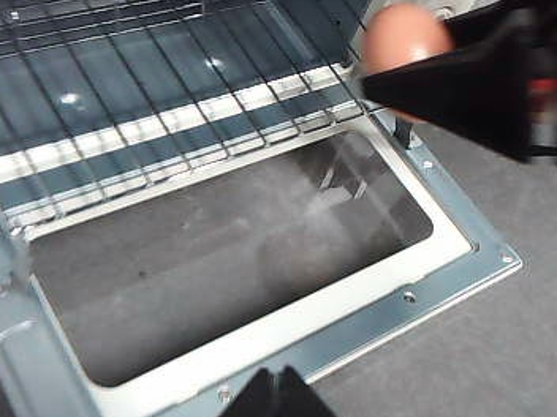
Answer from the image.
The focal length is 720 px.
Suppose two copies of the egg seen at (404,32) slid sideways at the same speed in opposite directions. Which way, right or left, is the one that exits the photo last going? left
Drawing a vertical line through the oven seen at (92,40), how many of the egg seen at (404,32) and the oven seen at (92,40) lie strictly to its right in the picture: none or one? one
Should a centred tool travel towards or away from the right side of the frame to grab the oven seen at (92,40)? away from
